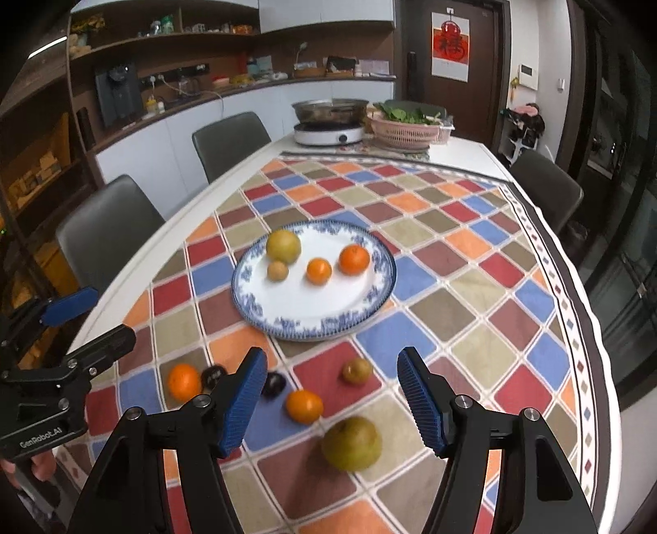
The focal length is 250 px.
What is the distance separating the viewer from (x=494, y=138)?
1.601 metres

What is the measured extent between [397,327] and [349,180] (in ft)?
1.299

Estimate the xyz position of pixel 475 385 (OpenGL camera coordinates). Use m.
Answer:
(0.149, -0.108, -0.219)

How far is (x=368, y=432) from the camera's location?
0.536 feet

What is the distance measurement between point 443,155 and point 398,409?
78.4cm

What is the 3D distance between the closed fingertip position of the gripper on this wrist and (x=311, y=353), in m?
0.138

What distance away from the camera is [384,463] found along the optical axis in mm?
178

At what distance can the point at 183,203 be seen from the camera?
104.2cm

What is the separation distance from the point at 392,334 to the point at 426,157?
25.06 inches

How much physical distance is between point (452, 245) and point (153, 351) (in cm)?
46.5

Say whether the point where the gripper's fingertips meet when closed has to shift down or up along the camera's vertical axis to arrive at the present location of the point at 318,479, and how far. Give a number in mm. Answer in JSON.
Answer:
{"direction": "down", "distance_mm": 133}

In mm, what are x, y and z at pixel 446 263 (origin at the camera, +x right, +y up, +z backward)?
(169, 30, -347)

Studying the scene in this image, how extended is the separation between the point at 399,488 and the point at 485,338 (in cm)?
19.3

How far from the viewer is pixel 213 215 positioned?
1.557ft

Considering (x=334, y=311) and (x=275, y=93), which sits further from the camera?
(x=275, y=93)

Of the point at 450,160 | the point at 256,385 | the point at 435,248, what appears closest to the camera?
the point at 256,385

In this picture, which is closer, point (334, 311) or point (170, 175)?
point (334, 311)

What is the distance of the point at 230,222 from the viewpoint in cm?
45.1

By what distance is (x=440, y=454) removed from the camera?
6.0 centimetres

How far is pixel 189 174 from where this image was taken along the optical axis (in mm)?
1020

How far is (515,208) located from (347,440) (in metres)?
0.595

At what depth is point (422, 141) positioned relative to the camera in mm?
643

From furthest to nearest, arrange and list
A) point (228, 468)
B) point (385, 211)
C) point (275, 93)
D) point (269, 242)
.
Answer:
point (275, 93)
point (385, 211)
point (269, 242)
point (228, 468)

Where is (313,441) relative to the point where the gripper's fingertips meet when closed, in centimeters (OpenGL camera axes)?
(-1.8, -10.6, -6.7)

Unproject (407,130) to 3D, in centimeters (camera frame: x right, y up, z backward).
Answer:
(21.1, 43.2, -60.3)

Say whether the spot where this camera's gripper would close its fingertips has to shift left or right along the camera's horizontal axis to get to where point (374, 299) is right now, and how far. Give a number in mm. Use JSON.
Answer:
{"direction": "right", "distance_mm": 47}

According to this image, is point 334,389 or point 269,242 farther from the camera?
point 269,242
